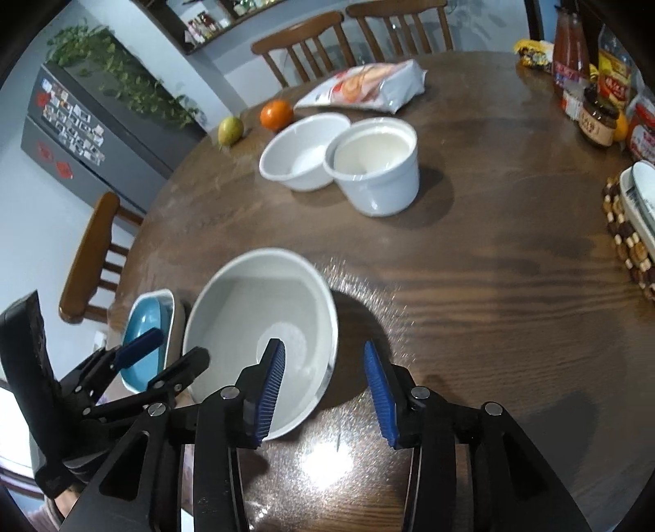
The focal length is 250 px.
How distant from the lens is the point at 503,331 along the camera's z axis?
149mm

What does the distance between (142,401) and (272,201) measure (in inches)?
10.55

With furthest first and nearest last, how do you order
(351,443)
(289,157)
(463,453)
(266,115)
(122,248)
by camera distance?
(122,248) → (266,115) → (289,157) → (351,443) → (463,453)

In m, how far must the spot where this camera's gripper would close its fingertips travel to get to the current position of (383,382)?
0.044

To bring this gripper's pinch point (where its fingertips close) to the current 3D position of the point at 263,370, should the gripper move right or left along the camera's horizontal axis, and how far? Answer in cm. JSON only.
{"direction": "left", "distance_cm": 2.6}

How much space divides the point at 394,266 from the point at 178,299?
261 millimetres

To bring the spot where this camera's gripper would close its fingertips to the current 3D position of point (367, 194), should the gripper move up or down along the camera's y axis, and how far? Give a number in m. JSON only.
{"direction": "up", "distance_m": 0.107}

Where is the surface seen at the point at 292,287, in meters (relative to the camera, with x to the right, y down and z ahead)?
(-0.026, 0.005, 0.199)

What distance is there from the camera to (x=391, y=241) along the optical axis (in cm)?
21.6

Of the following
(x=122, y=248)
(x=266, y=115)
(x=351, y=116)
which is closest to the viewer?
(x=351, y=116)

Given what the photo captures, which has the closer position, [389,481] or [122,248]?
[389,481]

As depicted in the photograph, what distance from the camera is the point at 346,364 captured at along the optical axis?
0.189 meters

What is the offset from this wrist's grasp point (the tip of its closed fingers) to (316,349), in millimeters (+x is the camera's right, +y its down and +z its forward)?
(-8, 18, 66)

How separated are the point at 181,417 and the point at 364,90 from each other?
38.2 centimetres

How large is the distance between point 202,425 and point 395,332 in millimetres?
152

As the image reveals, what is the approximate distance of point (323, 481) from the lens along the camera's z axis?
0.153 meters

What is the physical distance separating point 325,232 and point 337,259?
0.121ft

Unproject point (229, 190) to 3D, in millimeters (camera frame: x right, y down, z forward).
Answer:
(-156, -146, 371)

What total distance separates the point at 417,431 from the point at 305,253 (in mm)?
204

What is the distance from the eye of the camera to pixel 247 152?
40.7 centimetres

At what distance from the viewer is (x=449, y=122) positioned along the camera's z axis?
9.79 inches

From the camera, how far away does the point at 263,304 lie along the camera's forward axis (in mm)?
219

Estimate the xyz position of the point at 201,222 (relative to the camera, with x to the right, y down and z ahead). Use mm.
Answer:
(-201, -94, 367)

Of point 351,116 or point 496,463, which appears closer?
point 496,463

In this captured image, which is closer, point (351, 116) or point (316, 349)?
point (316, 349)

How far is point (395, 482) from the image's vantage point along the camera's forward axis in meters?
0.134

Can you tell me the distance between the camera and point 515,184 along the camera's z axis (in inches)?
7.22
